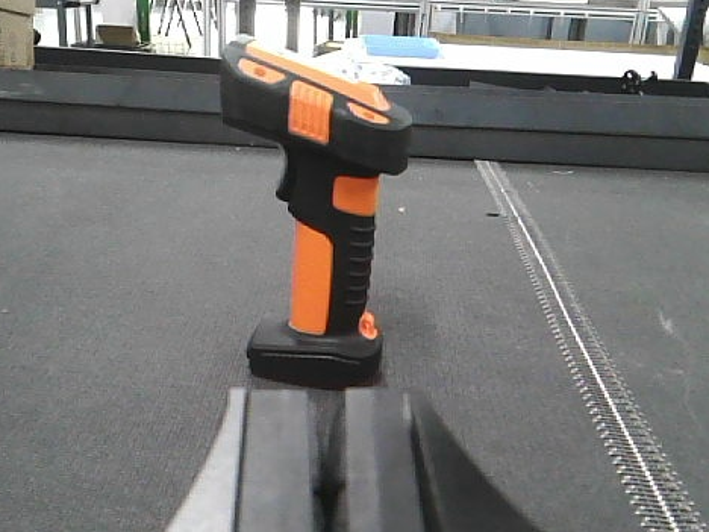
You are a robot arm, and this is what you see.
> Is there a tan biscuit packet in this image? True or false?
false
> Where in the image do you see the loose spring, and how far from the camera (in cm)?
not in this picture
